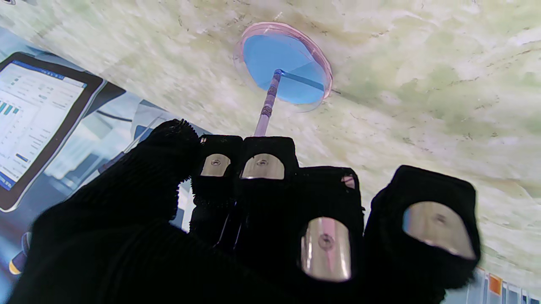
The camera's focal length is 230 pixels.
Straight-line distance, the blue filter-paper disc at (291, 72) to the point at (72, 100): 68 cm.
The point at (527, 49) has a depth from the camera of 11 cm.
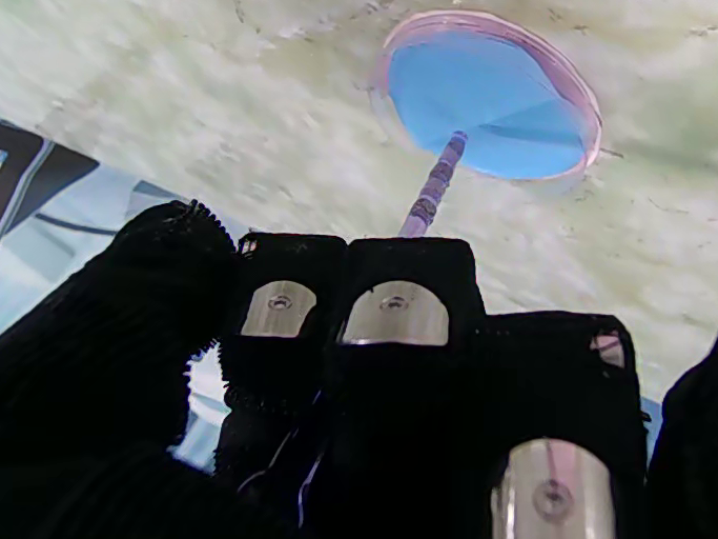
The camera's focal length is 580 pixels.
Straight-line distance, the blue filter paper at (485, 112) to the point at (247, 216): 33 cm.
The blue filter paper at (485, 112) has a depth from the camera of 22 cm.
